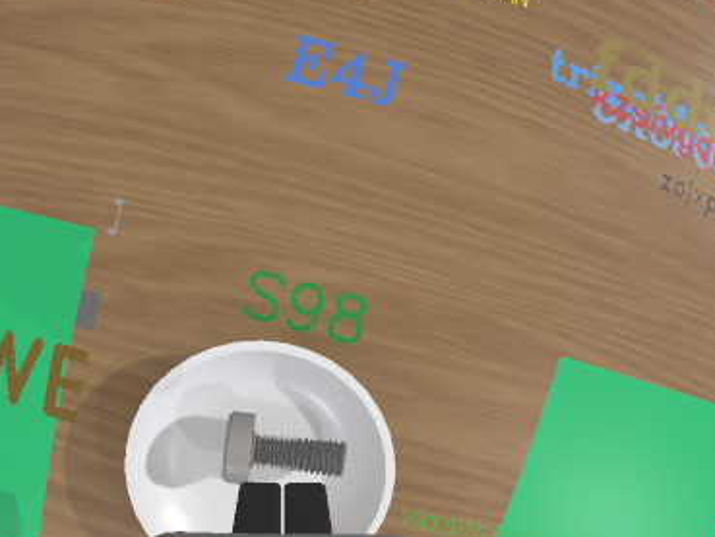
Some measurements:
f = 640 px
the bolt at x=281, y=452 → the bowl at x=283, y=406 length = 2.0 centimeters
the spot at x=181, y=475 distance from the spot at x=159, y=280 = 6.7 centimeters
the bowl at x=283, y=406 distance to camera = 20.5 centimeters
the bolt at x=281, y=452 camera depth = 18.9 centimeters
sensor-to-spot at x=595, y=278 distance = 21.9 centimeters
